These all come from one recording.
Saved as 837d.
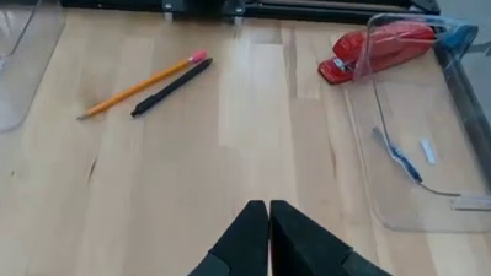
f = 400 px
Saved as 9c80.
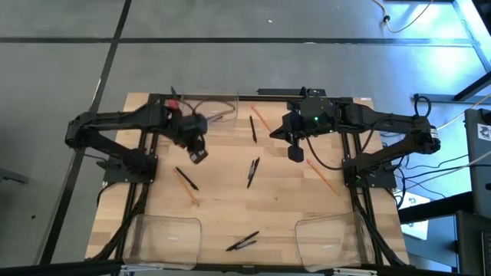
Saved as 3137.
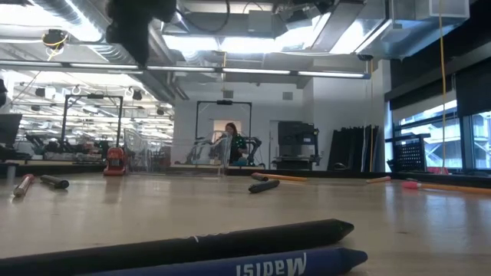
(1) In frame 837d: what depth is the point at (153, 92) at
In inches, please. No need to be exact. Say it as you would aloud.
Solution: twenty-one inches
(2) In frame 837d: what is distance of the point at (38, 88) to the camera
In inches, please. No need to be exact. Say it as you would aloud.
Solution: twenty inches
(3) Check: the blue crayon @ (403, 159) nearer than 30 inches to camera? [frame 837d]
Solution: yes
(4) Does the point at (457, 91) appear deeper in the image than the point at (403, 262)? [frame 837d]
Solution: yes
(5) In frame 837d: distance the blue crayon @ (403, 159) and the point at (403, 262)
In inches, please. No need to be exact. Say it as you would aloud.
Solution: five inches
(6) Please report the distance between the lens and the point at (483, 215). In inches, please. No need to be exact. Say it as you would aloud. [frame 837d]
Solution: eighteen inches
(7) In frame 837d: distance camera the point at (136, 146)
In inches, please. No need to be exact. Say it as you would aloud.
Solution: nineteen inches
